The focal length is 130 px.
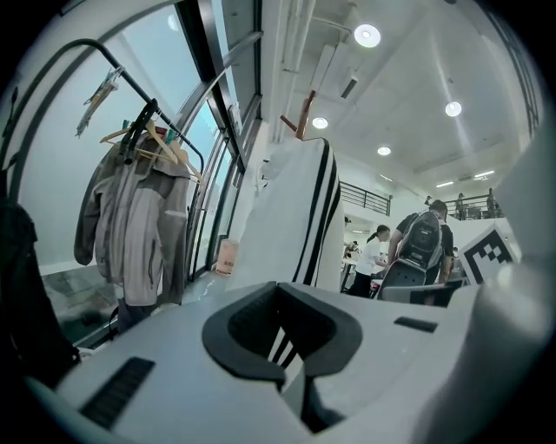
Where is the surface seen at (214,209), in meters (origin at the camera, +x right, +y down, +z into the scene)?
(-1.109, -0.190, 2.186)

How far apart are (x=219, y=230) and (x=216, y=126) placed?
1.991 metres

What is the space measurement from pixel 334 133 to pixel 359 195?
8.723ft

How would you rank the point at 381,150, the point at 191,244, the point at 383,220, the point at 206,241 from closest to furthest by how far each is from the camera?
the point at 191,244 → the point at 206,241 → the point at 381,150 → the point at 383,220

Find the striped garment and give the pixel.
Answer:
[294, 218]

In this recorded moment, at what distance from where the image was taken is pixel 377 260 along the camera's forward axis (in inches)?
59.95

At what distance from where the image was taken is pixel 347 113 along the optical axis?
123.58 inches

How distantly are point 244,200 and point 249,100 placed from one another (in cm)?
255.4

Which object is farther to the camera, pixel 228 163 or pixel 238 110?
pixel 228 163

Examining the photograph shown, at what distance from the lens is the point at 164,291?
47.9cm

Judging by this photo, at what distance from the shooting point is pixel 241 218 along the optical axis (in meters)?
3.384

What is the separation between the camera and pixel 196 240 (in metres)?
1.684

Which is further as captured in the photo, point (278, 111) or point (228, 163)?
point (278, 111)

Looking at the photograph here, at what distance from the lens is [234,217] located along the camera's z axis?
10.949ft

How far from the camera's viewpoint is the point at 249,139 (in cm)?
336.3

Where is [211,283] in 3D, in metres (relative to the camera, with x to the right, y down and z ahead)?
(-1.091, 1.054, 1.938)

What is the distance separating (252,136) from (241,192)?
1727 mm

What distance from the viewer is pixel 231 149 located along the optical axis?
218.4cm
